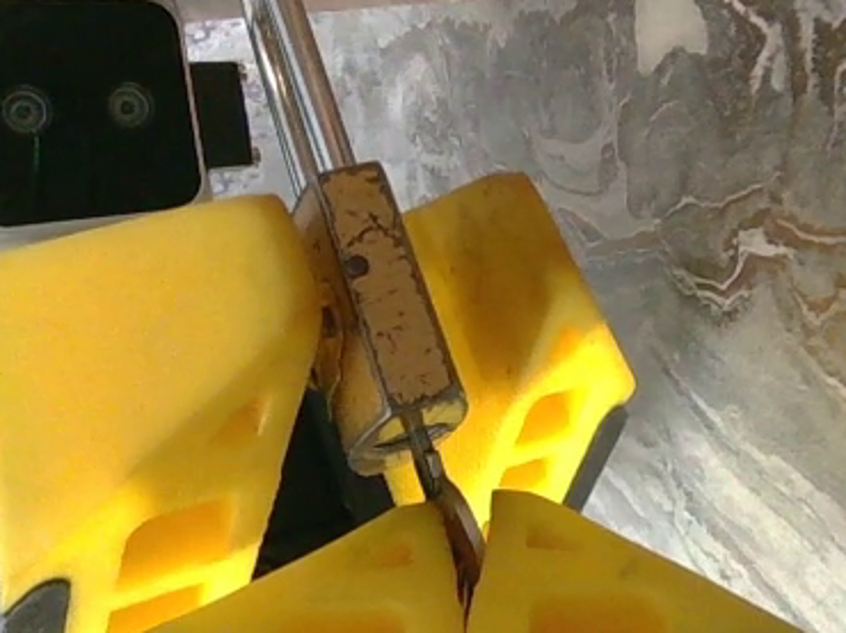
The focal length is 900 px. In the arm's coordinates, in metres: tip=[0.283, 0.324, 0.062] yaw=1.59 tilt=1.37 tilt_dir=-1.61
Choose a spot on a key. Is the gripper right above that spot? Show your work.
Key: at (451, 529)
Spot straight below the gripper: (463, 551)
Gap right in the picture ≈ 0.006 m
Gap up in the picture ≈ 0.009 m
Picture right, in the arm's axes = (cos(yaw), sin(yaw)) = (cos(1.59), sin(1.59)) = (-0.019, 1.000)
Picture up, in the arm's axes = (-sin(yaw), cos(yaw)) = (-1.000, -0.019)
Move = gap right × picture right + gap up × picture up = 0.006 × (-0.019, 1.000) + 0.009 × (-1.000, -0.019) = (-0.009, 0.006) m
Target = tip + move = (0.283, 0.324) + (-0.009, 0.006) = (0.274, 0.330) m
Distance to move = √((-0.009)² + 0.006²) = 0.011 m
Lined up (within 0.02 m)? 0.011 < 0.02, so yes
